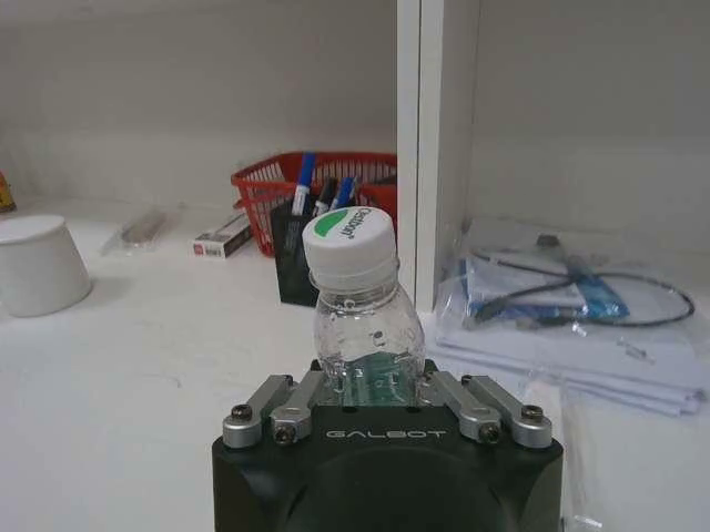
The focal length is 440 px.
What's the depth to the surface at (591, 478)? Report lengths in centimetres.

28.2cm

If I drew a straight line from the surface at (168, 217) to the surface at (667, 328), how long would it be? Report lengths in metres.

0.750m

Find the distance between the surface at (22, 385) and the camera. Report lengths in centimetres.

39.4cm

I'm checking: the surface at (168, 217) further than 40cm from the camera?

Yep

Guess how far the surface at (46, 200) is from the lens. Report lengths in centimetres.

95.1cm

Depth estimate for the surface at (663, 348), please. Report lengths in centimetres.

37.3cm

